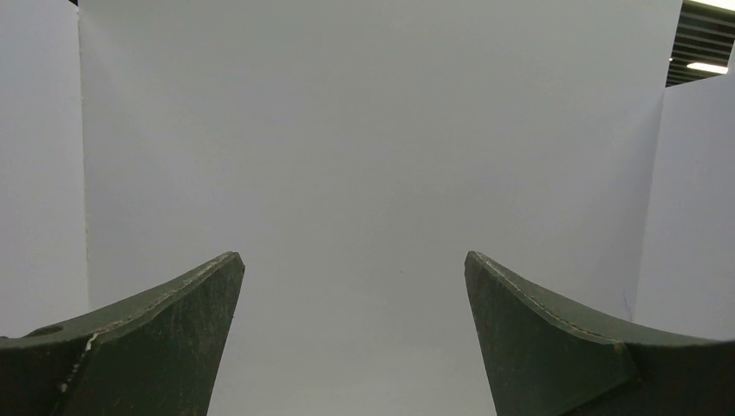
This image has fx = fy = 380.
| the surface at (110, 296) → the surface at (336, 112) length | 52 centimetres |
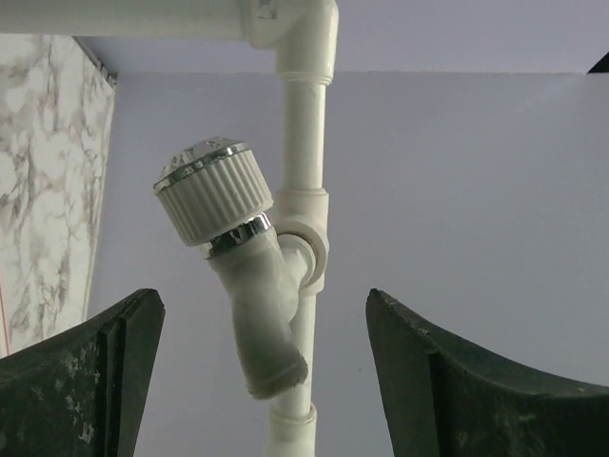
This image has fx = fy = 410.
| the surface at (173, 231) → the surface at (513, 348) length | 62 centimetres |
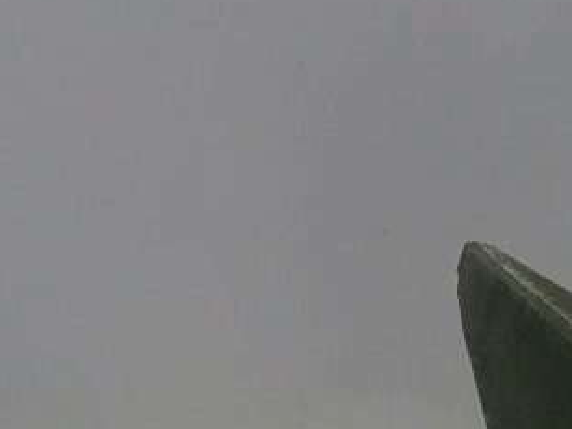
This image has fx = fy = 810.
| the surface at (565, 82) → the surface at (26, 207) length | 48 centimetres |
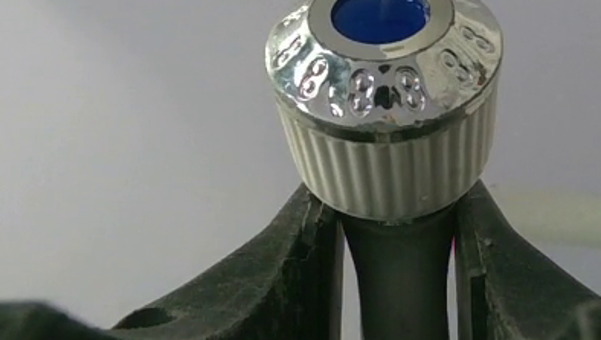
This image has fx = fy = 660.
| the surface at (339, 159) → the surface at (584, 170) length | 57 centimetres |
